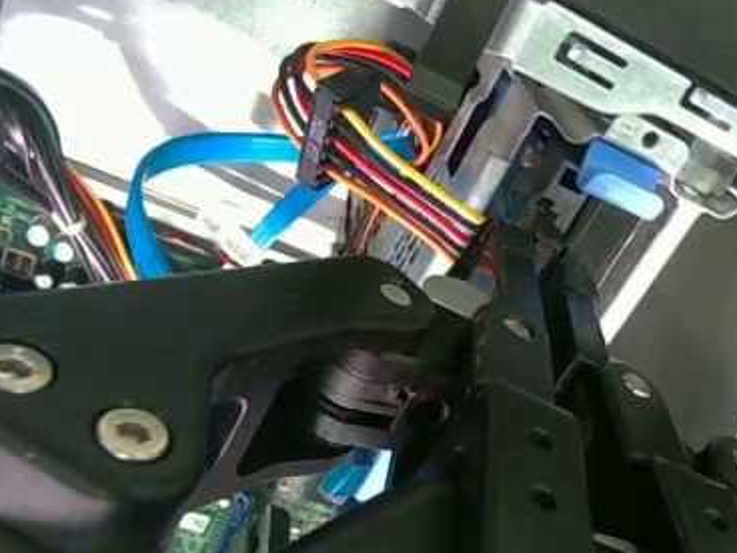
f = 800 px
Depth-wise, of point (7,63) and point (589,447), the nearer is point (589,447).
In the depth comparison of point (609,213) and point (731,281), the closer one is point (609,213).
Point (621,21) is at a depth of 5 in.
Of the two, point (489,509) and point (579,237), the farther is point (579,237).
